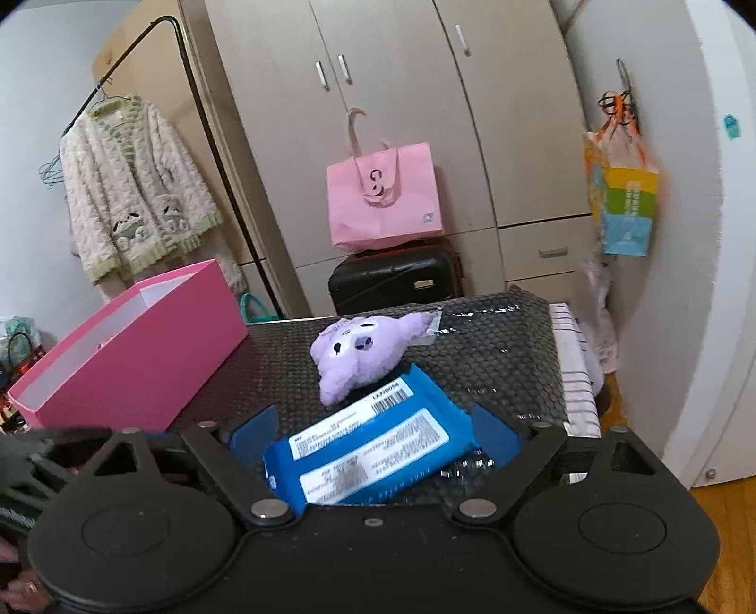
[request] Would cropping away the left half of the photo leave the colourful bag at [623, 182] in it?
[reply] Yes
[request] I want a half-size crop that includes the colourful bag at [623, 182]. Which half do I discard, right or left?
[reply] Left
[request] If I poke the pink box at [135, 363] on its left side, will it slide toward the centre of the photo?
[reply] Yes
